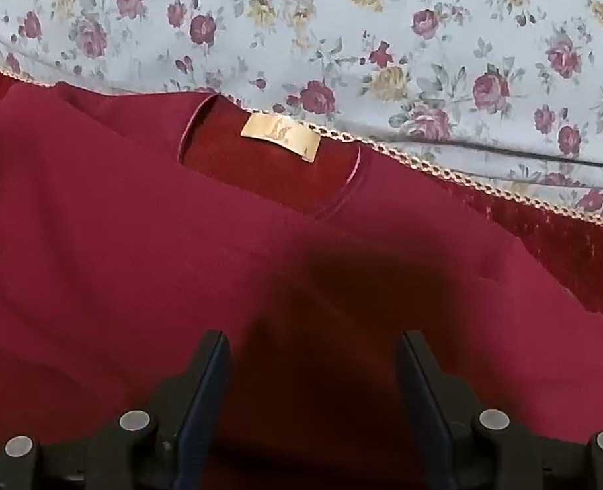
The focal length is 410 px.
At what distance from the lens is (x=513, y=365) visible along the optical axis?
6.19 inches

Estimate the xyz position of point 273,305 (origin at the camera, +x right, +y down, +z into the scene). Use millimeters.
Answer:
(-11, 24, 159)

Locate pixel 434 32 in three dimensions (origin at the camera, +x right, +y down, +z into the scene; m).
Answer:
(0.083, -0.133, 0.221)

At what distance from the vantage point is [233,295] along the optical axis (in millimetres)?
158

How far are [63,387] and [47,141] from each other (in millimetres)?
127

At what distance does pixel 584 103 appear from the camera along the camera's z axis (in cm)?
21.7

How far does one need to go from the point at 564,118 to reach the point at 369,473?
24.8 cm

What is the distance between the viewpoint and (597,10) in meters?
0.197

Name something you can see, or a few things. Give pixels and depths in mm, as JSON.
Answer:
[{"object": "red shirt", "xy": [104, 271], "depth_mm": 148}]

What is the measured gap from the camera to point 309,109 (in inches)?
10.43

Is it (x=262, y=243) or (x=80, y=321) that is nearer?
(x=80, y=321)

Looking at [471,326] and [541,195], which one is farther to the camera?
[541,195]

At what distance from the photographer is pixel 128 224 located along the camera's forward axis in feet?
0.537

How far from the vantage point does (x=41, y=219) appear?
15.2cm

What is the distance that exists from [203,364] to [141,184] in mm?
112

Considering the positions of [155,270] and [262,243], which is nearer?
[155,270]

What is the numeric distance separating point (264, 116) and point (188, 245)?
0.378 ft

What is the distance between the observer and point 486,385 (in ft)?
0.495
